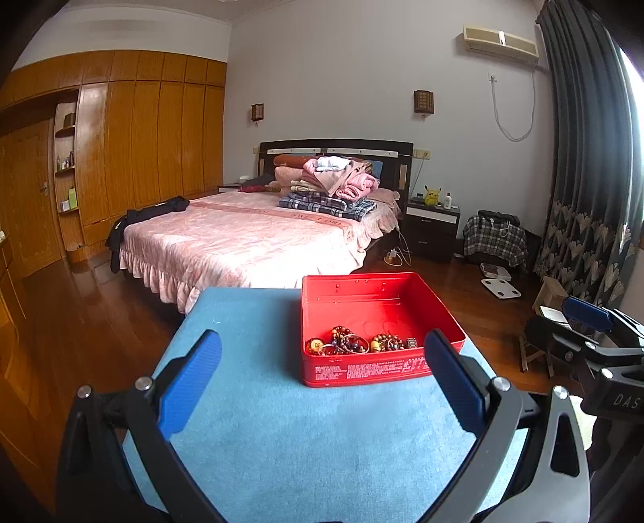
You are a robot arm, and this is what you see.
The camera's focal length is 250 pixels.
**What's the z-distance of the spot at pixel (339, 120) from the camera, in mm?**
That's 2429 millimeters.

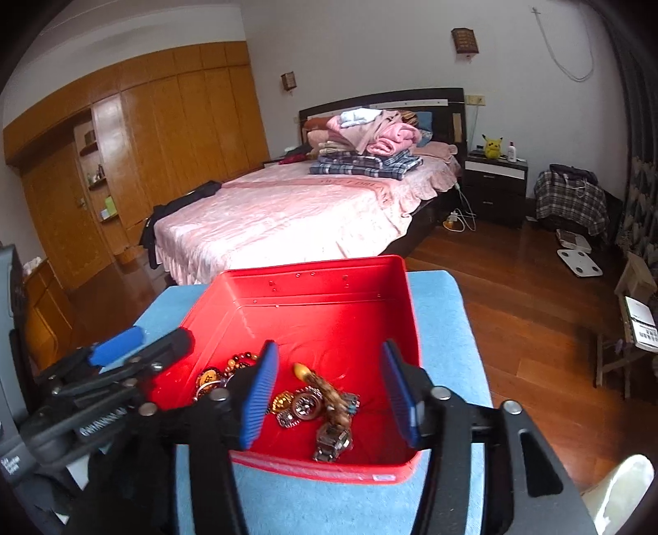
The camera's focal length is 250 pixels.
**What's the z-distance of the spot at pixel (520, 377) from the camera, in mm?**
That's 638 millimeters.

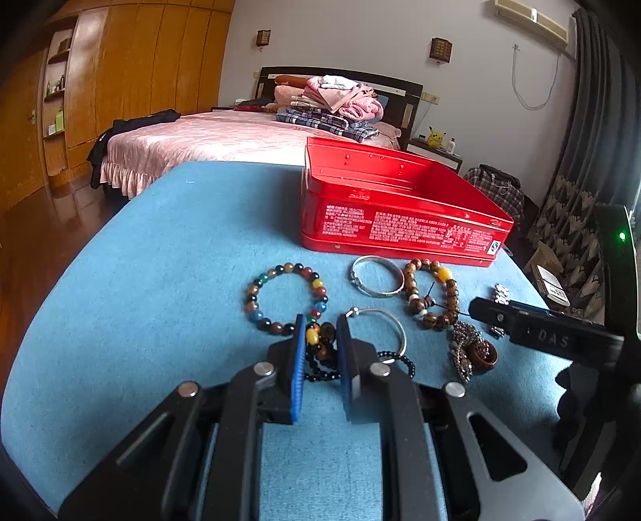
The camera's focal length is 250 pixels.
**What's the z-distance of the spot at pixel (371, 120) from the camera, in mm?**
That's 1361 millimeters.

